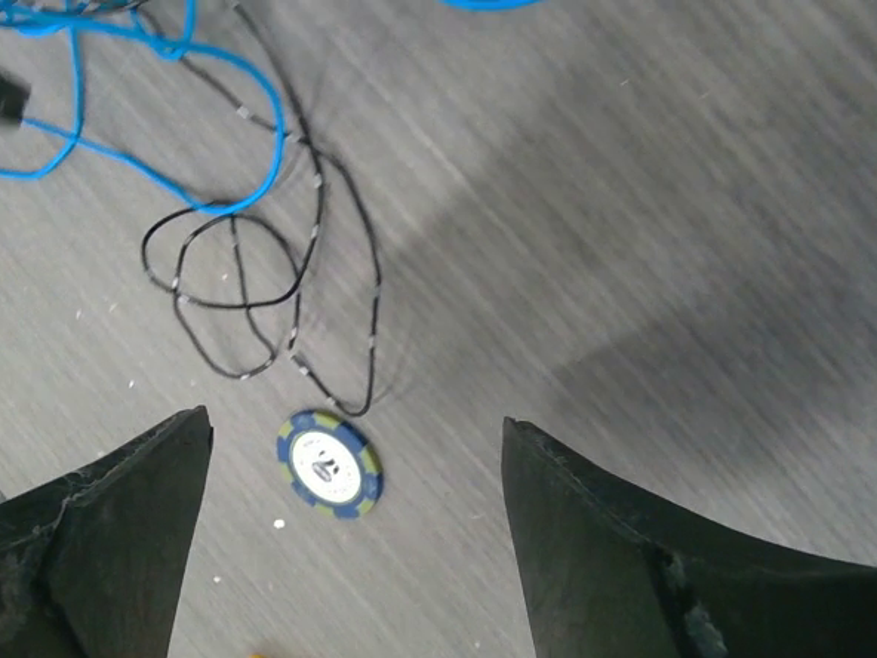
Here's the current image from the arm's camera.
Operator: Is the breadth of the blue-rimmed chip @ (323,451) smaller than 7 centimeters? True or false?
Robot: true
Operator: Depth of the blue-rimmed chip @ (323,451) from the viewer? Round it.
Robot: 0.21 meters from the camera.
